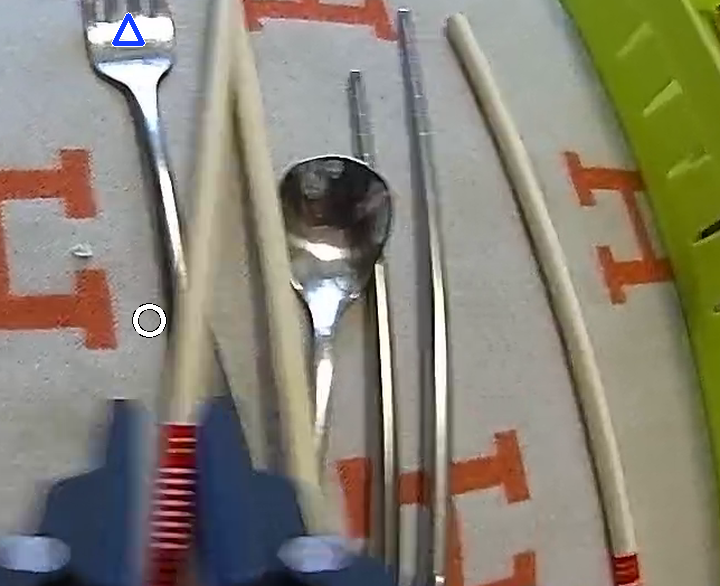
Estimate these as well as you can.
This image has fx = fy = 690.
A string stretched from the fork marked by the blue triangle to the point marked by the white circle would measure 2.9 inches.
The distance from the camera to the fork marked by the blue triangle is 5.9 inches.
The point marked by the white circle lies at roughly 5.2 inches from the camera.
